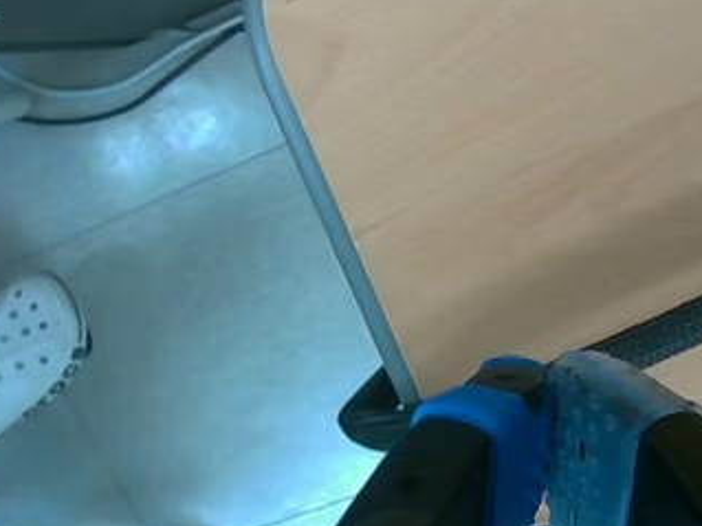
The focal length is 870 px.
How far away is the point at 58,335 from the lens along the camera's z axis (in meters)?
1.064

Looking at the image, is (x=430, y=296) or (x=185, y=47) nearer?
(x=430, y=296)

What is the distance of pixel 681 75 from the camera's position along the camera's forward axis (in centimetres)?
26.5

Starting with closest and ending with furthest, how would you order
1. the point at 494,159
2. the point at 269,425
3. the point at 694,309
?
the point at 694,309
the point at 494,159
the point at 269,425

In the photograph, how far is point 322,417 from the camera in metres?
1.076

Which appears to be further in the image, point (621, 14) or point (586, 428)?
point (621, 14)

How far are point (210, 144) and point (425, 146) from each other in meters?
0.775

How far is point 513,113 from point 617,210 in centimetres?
4.6

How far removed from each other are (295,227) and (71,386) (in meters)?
0.365

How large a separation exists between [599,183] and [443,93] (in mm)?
58

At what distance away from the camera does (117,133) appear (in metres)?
1.049

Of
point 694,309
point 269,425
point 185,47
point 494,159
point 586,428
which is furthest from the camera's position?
point 269,425

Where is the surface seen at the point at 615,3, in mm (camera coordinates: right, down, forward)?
(80, -79, 264)

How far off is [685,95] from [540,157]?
0.049 meters

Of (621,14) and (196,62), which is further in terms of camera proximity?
(196,62)

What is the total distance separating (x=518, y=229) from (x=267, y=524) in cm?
93.0

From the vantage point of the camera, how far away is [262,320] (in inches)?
41.92

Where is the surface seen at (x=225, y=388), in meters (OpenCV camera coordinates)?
(-0.153, 0.157, 1.094)

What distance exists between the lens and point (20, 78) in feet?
3.418

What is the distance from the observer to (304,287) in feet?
3.427

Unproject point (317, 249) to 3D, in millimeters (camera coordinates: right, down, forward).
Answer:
(-36, -13, 1031)

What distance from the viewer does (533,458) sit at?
118 millimetres

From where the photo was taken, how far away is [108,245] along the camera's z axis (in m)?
1.082
